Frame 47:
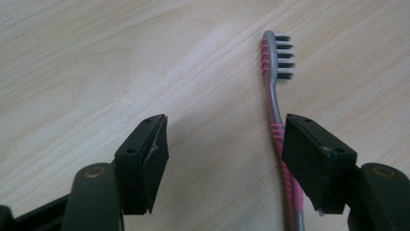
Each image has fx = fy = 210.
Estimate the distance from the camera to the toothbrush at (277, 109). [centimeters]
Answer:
13.4
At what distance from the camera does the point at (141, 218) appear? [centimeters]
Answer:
12.4
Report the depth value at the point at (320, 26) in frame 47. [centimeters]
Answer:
14.6
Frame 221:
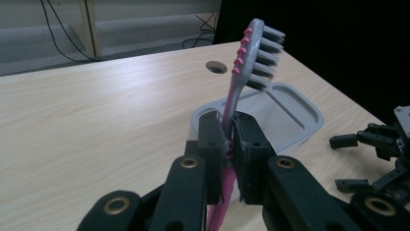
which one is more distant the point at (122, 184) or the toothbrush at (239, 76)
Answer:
point at (122, 184)
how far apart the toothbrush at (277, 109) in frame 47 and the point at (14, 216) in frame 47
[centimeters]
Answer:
16.1
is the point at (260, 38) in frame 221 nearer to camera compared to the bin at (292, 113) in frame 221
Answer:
yes
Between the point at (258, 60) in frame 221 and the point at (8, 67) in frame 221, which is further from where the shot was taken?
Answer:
point at (8, 67) in frame 221
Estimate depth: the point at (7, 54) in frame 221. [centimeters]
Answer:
128.4
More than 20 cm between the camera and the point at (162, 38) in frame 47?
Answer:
no
